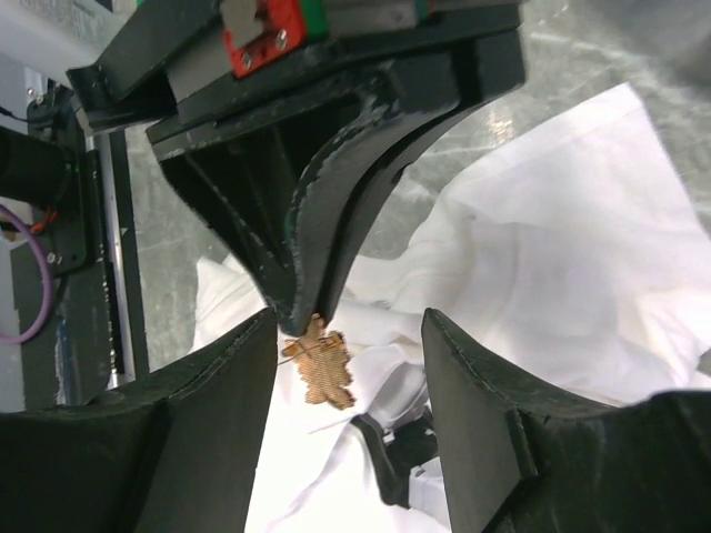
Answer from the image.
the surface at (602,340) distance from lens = 19cm
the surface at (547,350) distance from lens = 19cm
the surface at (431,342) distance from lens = 13cm
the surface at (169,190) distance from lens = 39cm
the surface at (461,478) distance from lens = 9cm
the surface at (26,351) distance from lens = 43cm
